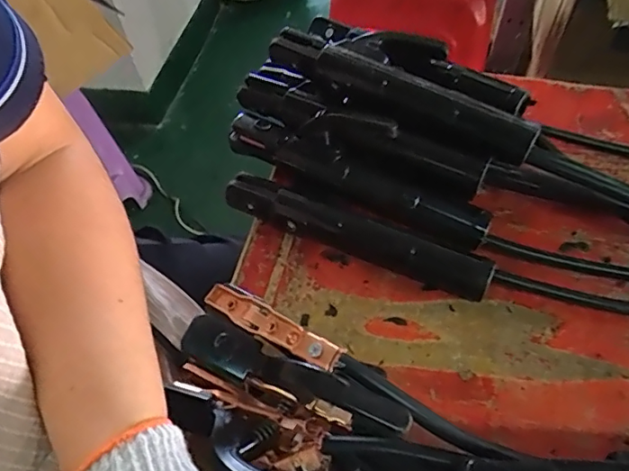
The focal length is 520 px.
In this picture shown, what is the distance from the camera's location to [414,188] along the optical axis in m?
0.36

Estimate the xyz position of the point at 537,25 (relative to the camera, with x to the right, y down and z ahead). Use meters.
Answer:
(0.514, -0.483, 1.192)

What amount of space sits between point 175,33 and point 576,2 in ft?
3.56

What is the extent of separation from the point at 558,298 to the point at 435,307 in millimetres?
80

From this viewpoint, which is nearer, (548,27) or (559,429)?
(559,429)

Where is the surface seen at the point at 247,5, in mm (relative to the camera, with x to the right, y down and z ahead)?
(-235, -800, 1808)

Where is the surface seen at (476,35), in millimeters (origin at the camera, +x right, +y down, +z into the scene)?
(310, -382, 991)

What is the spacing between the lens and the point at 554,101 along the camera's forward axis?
458 millimetres

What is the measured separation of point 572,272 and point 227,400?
9.48 inches

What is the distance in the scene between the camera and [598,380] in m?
0.32

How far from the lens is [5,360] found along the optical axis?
231mm

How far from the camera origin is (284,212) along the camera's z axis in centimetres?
37.6

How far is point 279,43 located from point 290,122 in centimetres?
5.7

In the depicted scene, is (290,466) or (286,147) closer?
(290,466)

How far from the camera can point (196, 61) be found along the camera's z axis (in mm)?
1789

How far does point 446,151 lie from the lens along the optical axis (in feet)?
1.15

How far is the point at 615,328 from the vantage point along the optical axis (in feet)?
1.10

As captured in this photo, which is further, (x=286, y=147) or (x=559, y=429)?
(x=286, y=147)

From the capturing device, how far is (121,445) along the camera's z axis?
211mm

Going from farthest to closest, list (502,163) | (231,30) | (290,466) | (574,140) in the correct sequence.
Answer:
1. (231,30)
2. (574,140)
3. (502,163)
4. (290,466)

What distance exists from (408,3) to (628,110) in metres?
0.59

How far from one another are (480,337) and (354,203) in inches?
4.86

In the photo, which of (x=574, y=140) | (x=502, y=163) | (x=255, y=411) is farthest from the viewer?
(x=574, y=140)
